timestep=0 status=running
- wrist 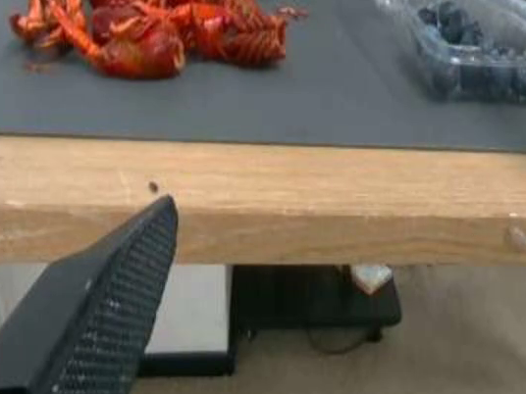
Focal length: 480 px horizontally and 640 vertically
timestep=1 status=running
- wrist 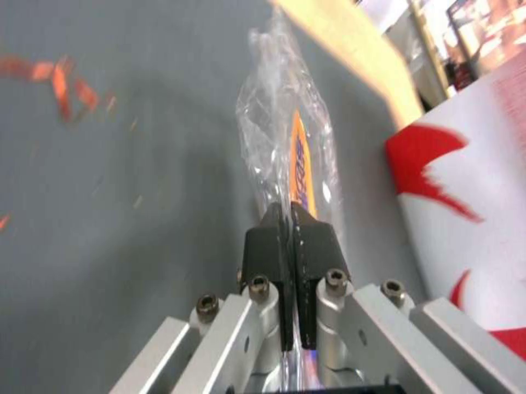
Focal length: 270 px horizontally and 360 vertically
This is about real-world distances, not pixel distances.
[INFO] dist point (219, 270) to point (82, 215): 77 mm
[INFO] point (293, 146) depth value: 143 mm
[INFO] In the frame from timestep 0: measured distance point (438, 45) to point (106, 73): 205 mm
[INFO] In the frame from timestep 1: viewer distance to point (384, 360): 68 mm
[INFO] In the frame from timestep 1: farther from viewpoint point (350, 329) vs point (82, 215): point (82, 215)
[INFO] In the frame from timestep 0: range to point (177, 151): 245 mm
